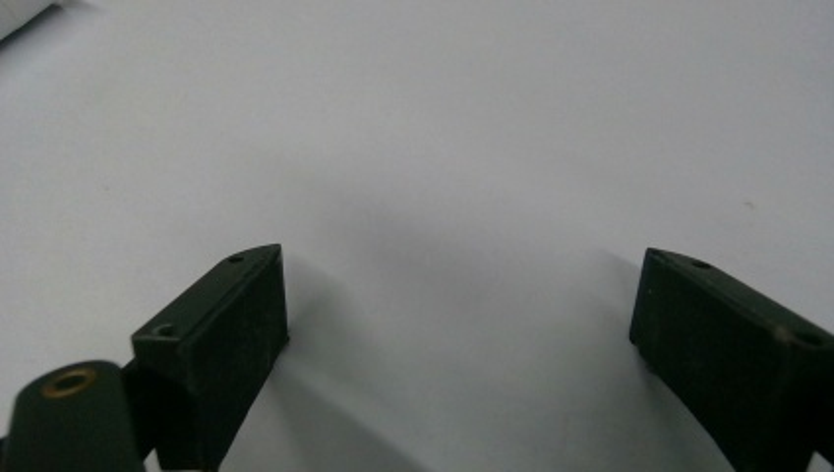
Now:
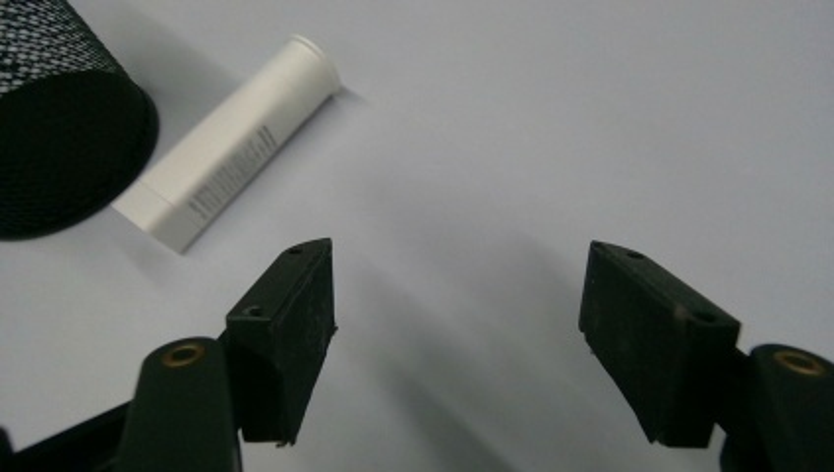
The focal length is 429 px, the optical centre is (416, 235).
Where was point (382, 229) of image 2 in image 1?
[93, 129]
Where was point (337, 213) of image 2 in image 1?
[42, 119]
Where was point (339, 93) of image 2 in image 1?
[68, 3]
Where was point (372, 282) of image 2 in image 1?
[70, 181]
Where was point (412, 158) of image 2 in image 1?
[141, 60]
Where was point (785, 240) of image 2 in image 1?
[518, 99]
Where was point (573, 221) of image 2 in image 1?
[306, 101]
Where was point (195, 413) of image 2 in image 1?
on the gripper
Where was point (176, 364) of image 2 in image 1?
on the gripper
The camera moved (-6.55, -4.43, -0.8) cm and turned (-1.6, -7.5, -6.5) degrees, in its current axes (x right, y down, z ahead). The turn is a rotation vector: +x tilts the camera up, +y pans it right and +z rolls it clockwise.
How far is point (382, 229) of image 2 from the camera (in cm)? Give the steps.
Match in image 1: (93, 129)
Lens distortion: small
With the camera's turn undone = (93, 129) rotated by (1.6, 7.5, 6.5) degrees = (184, 95)
Disparity in x = 184 - 382 = -198 px
Pixels from centre = 184 - 416 = -232 px
Depth = (focal length × move right - pixels from centre × move ahead) / disparity = (429 × (-6.55) - (-232) × (-0.8)) / (-198) = (-2809.95 - 185.6) / (-198) = -2995.55 / (-198) = 15.1 cm
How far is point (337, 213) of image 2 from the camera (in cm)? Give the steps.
Match in image 1: (42, 119)
Lens distortion: small
With the camera's turn undone = (42, 119) rotated by (1.6, 7.5, 6.5) degrees = (143, 82)
Disparity in x = 143 - 337 = -194 px
Pixels from centre = 143 - 416 = -273 px
Depth = (focal length × move right - pixels from centre × move ahead) / disparity = (429 × (-6.55) - (-273) × (-0.8)) / (-194) = (-2809.95 - 218.4) / (-194) = -3028.35 / (-194) = 15.6 cm
